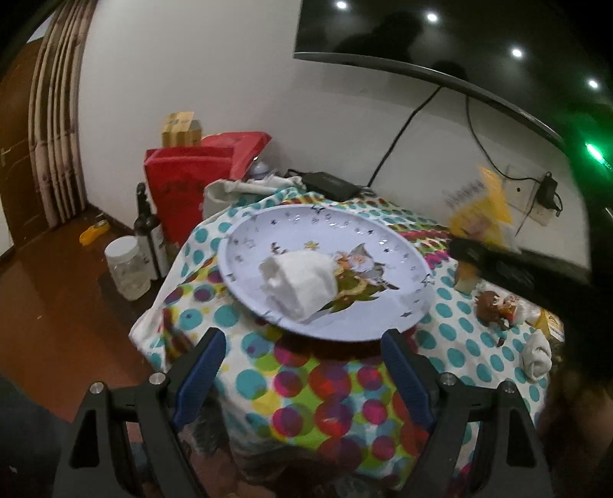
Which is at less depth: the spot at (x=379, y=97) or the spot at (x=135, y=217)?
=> The spot at (x=379, y=97) is in front.
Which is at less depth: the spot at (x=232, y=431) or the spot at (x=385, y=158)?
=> The spot at (x=232, y=431) is in front.
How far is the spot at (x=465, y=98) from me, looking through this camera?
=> Somewhere near 31.7 cm.
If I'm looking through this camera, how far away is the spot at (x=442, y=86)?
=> 32.8 cm from the camera.
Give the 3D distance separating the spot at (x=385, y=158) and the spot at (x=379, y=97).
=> About 14.8 cm.
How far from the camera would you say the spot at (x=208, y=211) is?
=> It's about 38.4 cm away.
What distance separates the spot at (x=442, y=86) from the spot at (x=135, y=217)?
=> approx 154.7 cm
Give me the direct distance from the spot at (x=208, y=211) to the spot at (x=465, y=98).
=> About 58.3 cm, straight-line.
